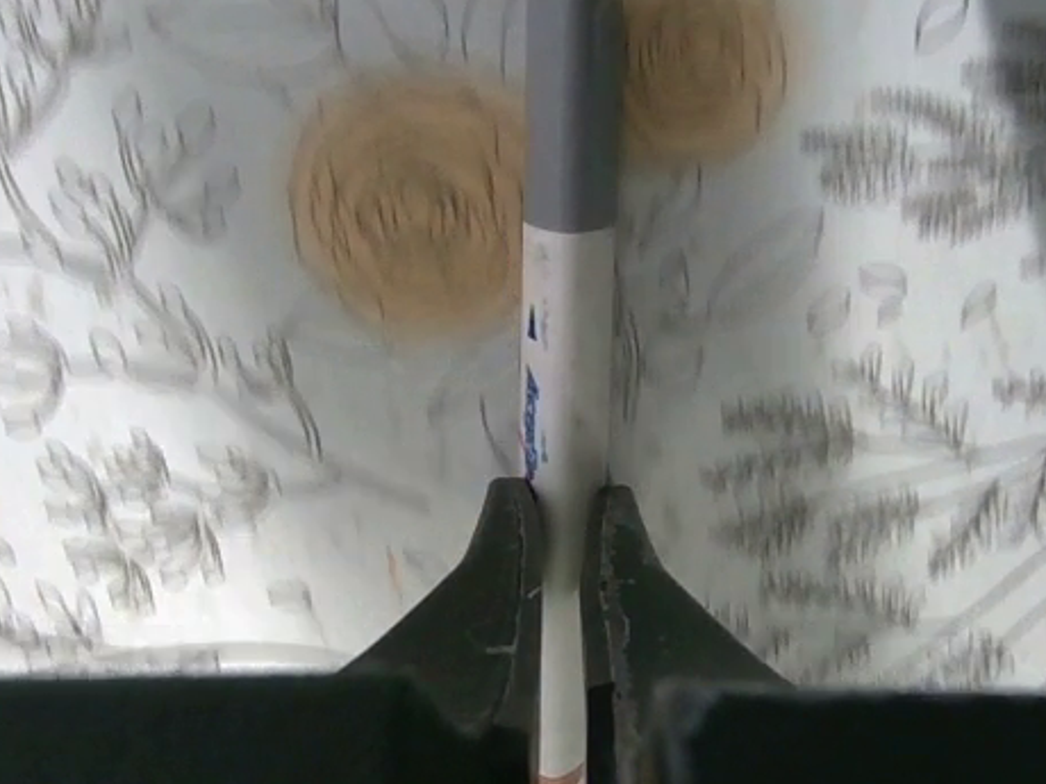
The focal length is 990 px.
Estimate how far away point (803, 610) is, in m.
0.158
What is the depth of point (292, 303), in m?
0.144
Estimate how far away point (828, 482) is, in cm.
15.1
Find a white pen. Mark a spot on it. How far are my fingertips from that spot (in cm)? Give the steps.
Where the fingertips would meet: at (570, 505), depth ≈ 14.9 cm
White pen: at (576, 26), depth ≈ 12.2 cm
Forward = object depth - fingertip depth = 12.2 - 14.9 = -2.7 cm
Right of the fingertips ≈ 0.1 cm
Down from the fingertips ≈ -6.3 cm
Distance = √(forward² + right² + down²) = √((-2.7)² + 0.1² + (-6.3)²) = 6.9 cm
